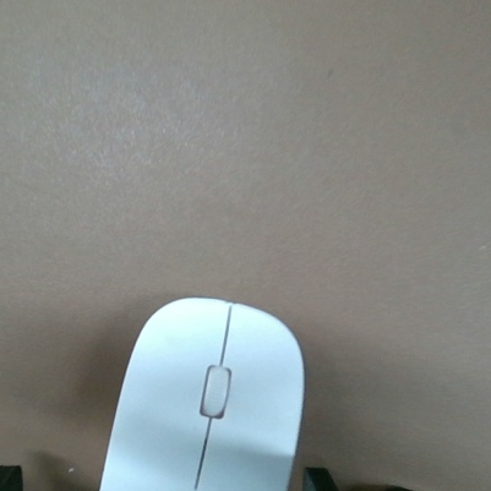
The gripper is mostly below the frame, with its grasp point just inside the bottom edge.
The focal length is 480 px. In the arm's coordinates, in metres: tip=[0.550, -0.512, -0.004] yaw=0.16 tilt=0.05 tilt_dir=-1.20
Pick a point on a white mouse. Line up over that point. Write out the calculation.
White mouse: pixel (198, 459)
Spot straight below the gripper: (163, 478)
Error right in the image ≈ 0.012 m
Error up in the image ≈ 0.014 m
Image right, in the arm's axes = (cos(yaw), sin(yaw)) = (cos(0.16), sin(0.16)) = (0.987, 0.159)
Image up, in the arm's axes = (-sin(yaw), cos(yaw)) = (-0.159, 0.987)
Move = error right · image right + error up · image up = 0.012 · (0.987, 0.159) + 0.014 · (-0.159, 0.987) = (0.010, 0.016) m
Target = tip + move = (0.550, -0.512) + (0.010, 0.016) = (0.560, -0.496) m
Length of the move = √(0.010² + 0.016²) = 0.019 m
Lined up to begin with (within 0.02 m)? 0.019 < 0.02, so yes
